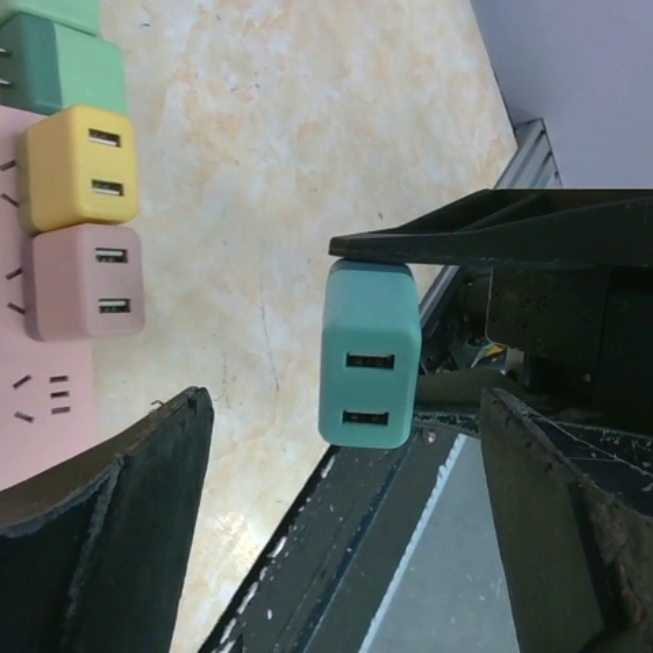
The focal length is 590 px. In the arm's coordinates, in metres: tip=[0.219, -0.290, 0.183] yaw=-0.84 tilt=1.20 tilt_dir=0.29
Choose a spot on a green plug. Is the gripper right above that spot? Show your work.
Green plug: pixel (60, 67)
Going straight down, the gripper lands at: (91, 402)
Gap right in the image: about -0.025 m
Gap up in the image: about 0.138 m
Image right, in the arm's axes = (cos(yaw), sin(yaw)) = (cos(-0.84), sin(-0.84)) = (0.667, -0.745)
Image up, in the arm's axes = (-sin(yaw), cos(yaw)) = (0.745, 0.667)
Move = gap right * image right + gap up * image up = -0.025 * (0.667, -0.745) + 0.138 * (0.745, 0.667) = (0.086, 0.111) m
Target = tip + move = (0.219, -0.290) + (0.086, 0.111) = (0.305, -0.179) m
Length of the move = sqrt(0.086^2 + 0.111^2) = 0.140 m
Lined up (within 0.02 m)? 0.140 >= 0.02, so no
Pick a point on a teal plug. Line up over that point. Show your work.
Teal plug: pixel (372, 332)
Going straight down, the gripper lands at: (91, 402)
Gap right in the image: about 0.003 m
Gap up in the image: about 0.017 m
Image right, in the arm's axes = (cos(yaw), sin(yaw)) = (cos(-0.84), sin(-0.84)) = (0.667, -0.745)
Image up, in the arm's axes = (-sin(yaw), cos(yaw)) = (0.745, 0.667)
Move = gap right * image right + gap up * image up = 0.003 * (0.667, -0.745) + 0.017 * (0.745, 0.667) = (0.015, 0.009) m
Target = tip + move = (0.219, -0.290) + (0.015, 0.009) = (0.234, -0.281) m
Length of the move = sqrt(0.015^2 + 0.009^2) = 0.017 m
Lined up already (within 0.02 m)? 0.017 < 0.02, so yes
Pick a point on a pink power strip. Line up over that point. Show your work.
Pink power strip: pixel (23, 377)
Going straight down, the gripper lands at: (91, 402)
Gap right in the image: about -0.028 m
Gap up in the image: about 0.009 m
Image right, in the arm's axes = (cos(yaw), sin(yaw)) = (cos(-0.84), sin(-0.84)) = (0.667, -0.745)
Image up, in the arm's axes = (-sin(yaw), cos(yaw)) = (0.745, 0.667)
Move = gap right * image right + gap up * image up = -0.028 * (0.667, -0.745) + 0.009 * (0.745, 0.667) = (-0.012, 0.027) m
Target = tip + move = (0.219, -0.290) + (-0.012, 0.027) = (0.207, -0.263) m
Length of the move = sqrt((-0.012)^2 + 0.027^2) = 0.030 m
Lined up already (within 0.02 m)? 0.030 >= 0.02, so no
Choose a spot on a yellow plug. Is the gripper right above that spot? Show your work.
Yellow plug: pixel (76, 146)
Going straight down, the gripper lands at: (91, 402)
Gap right in the image: about -0.032 m
Gap up in the image: about 0.087 m
Image right, in the arm's axes = (cos(yaw), sin(yaw)) = (cos(-0.84), sin(-0.84)) = (0.667, -0.745)
Image up, in the arm's axes = (-sin(yaw), cos(yaw)) = (0.745, 0.667)
Move = gap right * image right + gap up * image up = -0.032 * (0.667, -0.745) + 0.087 * (0.745, 0.667) = (0.043, 0.082) m
Target = tip + move = (0.219, -0.290) + (0.043, 0.082) = (0.262, -0.208) m
Length of the move = sqrt(0.043^2 + 0.082^2) = 0.093 m
Lined up (within 0.02 m)? 0.093 >= 0.02, so no
